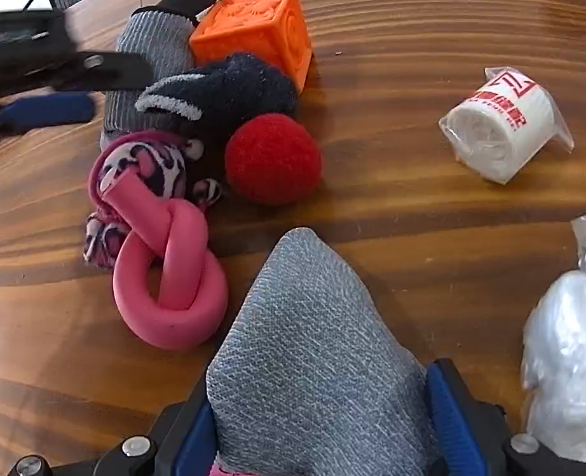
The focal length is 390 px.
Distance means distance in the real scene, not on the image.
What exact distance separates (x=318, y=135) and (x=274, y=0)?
0.089 metres

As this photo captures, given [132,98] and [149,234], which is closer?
[149,234]

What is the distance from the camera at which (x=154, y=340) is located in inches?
5.41

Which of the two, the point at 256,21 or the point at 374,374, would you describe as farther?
the point at 256,21

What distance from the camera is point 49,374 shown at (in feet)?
0.561

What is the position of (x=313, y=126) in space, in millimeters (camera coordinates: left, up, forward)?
(-10, 60, 203)

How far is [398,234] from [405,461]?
0.092 meters

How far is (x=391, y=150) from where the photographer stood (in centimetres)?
18.1

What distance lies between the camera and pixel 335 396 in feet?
0.326

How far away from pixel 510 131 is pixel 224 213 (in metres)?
0.133

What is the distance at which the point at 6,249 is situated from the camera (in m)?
0.239

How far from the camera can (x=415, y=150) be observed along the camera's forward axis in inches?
6.99

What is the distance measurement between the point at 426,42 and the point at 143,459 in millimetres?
260

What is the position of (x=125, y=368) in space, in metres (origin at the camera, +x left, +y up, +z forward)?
(0.078, -0.058, 0.160)

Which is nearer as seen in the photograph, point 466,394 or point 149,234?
point 466,394

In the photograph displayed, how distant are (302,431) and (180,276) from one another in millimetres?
77

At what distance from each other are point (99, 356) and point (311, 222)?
121 mm

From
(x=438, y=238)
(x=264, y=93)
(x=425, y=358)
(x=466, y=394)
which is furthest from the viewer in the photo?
(x=264, y=93)

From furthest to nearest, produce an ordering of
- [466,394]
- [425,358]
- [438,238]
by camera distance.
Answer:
[438,238] → [425,358] → [466,394]

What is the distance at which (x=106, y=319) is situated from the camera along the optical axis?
177mm

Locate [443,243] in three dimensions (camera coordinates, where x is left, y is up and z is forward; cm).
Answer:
(-6.1, -0.2, 15.0)

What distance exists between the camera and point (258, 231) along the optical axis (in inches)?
6.97

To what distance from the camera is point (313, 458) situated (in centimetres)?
9.4
